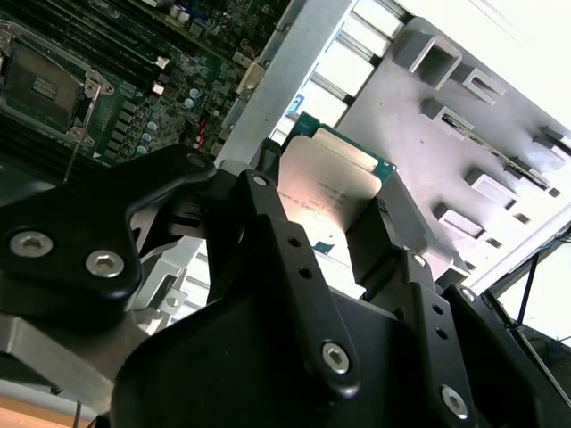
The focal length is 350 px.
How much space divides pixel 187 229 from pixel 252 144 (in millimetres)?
71

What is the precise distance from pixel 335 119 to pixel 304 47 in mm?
192

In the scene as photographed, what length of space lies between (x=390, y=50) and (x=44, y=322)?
0.313 meters

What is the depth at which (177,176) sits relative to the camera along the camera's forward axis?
9.8cm

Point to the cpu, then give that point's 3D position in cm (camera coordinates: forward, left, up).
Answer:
(325, 182), at (14.4, -1.6, 1.2)

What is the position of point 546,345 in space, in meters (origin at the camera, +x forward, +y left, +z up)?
(1.654, -1.240, -0.633)

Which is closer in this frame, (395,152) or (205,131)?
(205,131)

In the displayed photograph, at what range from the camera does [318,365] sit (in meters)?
0.061

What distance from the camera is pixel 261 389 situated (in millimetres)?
61

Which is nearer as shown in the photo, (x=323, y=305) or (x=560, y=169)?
(x=323, y=305)

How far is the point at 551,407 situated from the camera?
0.082 meters

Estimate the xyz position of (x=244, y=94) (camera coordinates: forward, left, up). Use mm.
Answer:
(196, 23, 65)

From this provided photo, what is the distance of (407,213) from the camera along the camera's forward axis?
27.7cm

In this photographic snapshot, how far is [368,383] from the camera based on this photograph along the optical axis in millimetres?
70

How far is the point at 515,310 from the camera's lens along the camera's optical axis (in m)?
1.421

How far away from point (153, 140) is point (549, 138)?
0.370 meters

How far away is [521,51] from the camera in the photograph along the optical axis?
29.7cm

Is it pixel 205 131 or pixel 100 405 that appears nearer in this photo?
pixel 100 405
